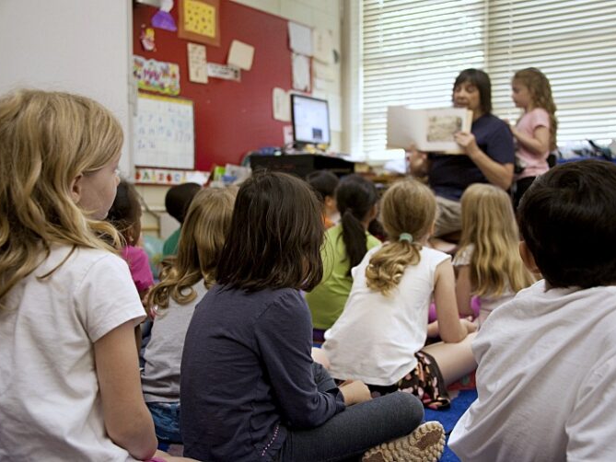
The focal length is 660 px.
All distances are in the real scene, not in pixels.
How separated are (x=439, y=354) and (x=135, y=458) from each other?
125 centimetres

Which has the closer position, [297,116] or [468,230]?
[468,230]

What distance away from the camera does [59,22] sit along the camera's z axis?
289cm

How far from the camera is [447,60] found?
4.76m

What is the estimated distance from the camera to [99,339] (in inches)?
34.3

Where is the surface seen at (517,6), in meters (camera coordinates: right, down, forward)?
(1.42, -1.52, 4.47)

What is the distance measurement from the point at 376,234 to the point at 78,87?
151 centimetres

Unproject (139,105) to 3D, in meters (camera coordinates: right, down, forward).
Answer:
(-0.93, -0.70, 3.68)

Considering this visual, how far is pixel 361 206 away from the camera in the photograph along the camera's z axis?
2.52 meters

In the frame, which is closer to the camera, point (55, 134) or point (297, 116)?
point (55, 134)

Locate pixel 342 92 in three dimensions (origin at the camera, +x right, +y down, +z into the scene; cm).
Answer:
(27, -108, 518)

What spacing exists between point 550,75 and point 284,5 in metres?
1.87

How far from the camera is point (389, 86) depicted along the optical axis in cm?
503

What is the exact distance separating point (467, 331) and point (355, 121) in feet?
10.6

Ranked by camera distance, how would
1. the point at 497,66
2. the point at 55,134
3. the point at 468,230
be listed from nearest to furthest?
the point at 55,134
the point at 468,230
the point at 497,66

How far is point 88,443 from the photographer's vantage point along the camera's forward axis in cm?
87

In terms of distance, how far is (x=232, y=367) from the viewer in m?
1.16

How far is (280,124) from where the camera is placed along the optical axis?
4628 millimetres

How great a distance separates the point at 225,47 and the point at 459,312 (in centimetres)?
254

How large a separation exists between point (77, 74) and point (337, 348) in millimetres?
1850

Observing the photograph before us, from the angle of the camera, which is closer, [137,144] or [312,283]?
[312,283]

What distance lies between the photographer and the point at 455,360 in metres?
2.04

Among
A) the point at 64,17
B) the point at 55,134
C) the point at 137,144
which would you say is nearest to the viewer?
the point at 55,134
